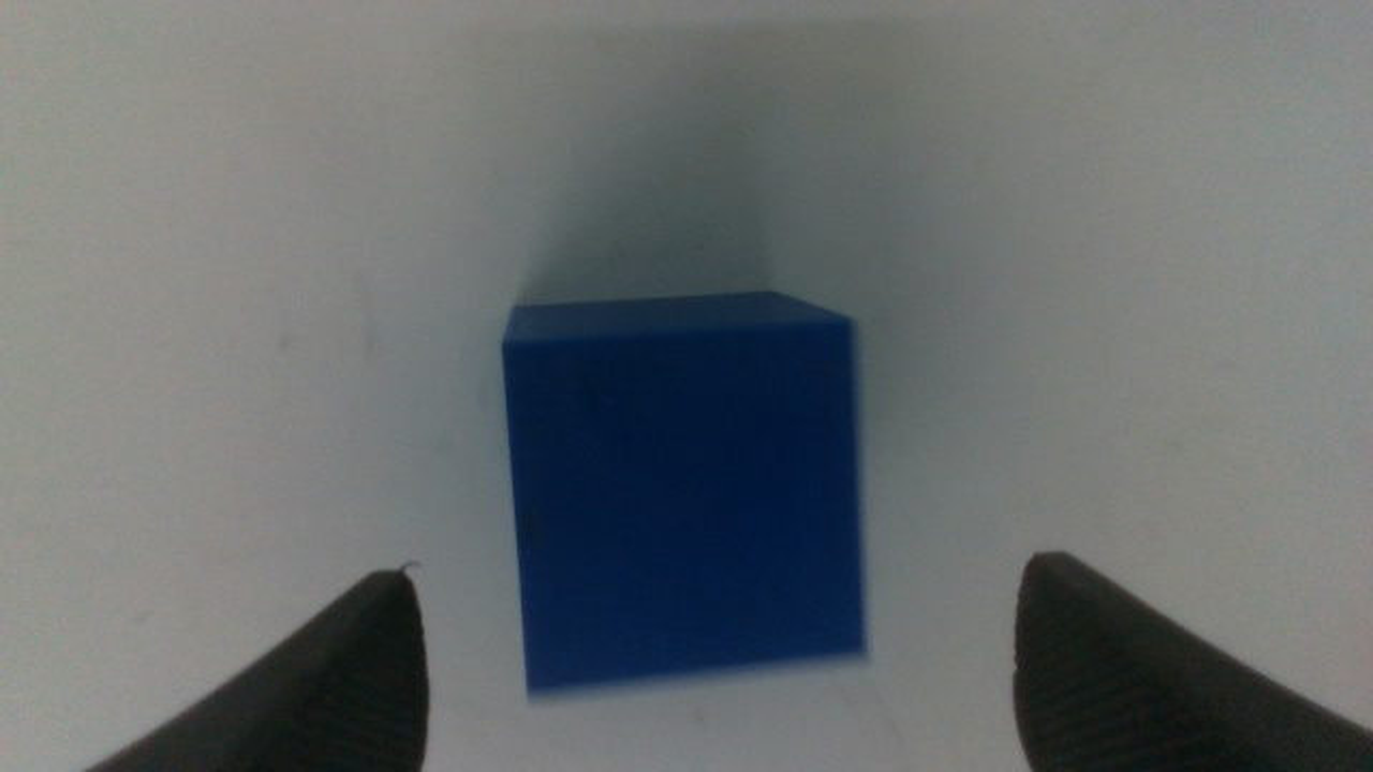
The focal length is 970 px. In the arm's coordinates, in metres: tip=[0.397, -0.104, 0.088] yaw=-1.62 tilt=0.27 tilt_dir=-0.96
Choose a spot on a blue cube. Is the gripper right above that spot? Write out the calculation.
Blue cube: at (687, 494)
Spot straight below the gripper: (682, 575)
Gap right in the image ~ 0.000 m
Gap up in the image ~ 0.012 m
Image right, in the arm's axes = (cos(yaw), sin(yaw)) = (cos(-1.62), sin(-1.62)) = (-0.049, -0.999)
Image up, in the arm's axes = (-sin(yaw), cos(yaw)) = (0.999, -0.049)
Move = gap right * image right + gap up * image up = 0.000 * (-0.049, -0.999) + 0.012 * (0.999, -0.049) = (0.012, -0.001) m
Target = tip + move = (0.397, -0.104) + (0.012, -0.001) = (0.409, -0.105) m
Distance to move = sqrt(0.012**2 + (-0.001)**2) = 0.012 m
Lined up (within 0.02 m)? 0.012 < 0.02, so yes
